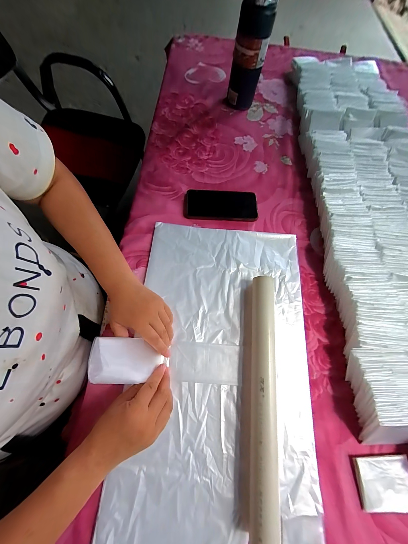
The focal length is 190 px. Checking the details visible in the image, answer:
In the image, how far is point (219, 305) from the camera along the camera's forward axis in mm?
362

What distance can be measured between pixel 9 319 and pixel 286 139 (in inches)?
26.22

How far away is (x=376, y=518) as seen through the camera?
10.63 inches

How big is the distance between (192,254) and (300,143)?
43.0 cm

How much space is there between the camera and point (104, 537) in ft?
0.807

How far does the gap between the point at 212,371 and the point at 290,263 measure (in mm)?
258

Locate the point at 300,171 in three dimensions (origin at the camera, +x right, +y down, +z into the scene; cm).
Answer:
(24.6, -25.8, 49.0)

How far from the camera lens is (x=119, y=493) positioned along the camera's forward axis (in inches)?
10.39

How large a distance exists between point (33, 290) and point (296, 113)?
0.720 meters

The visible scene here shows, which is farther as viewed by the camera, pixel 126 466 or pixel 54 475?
pixel 126 466

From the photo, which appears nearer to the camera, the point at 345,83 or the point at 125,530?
the point at 125,530

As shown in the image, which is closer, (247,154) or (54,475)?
(54,475)

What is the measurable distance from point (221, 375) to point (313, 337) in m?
0.184

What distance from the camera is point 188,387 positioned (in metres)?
0.313

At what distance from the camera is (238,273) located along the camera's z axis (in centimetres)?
38.5

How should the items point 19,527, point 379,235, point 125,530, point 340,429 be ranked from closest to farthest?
1. point 19,527
2. point 125,530
3. point 340,429
4. point 379,235

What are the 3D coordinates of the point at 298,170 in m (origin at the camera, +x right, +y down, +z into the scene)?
(0.242, -0.261, 0.492)

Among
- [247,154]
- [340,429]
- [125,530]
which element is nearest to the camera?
[125,530]

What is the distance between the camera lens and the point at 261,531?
0.766 feet

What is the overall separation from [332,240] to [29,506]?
0.575 metres

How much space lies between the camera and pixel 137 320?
0.286 metres

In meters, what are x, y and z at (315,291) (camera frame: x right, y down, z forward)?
(0.226, 0.039, 0.385)

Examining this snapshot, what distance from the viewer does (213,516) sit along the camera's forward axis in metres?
0.260
